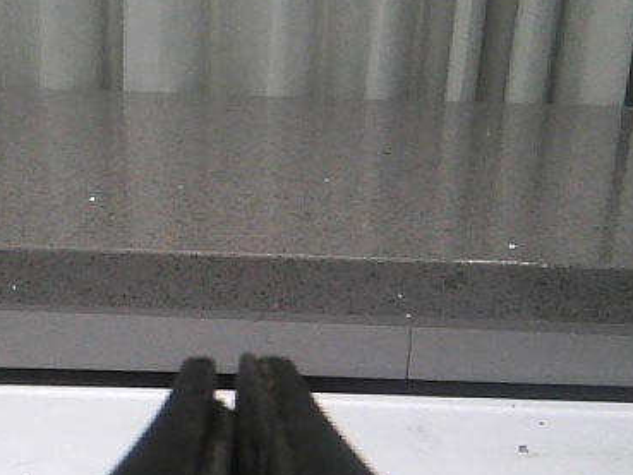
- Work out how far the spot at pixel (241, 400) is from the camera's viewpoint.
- about 118 millimeters
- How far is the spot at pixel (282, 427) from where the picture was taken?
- about 98 millimeters
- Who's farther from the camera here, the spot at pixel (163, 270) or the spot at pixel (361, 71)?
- the spot at pixel (361, 71)
